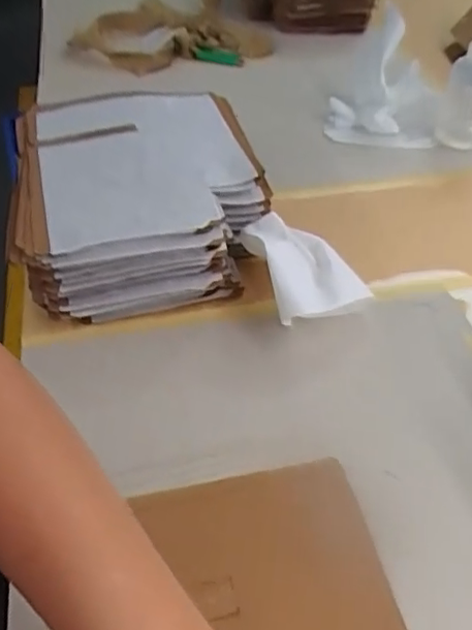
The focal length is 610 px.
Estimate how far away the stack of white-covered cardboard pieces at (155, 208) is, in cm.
57.2
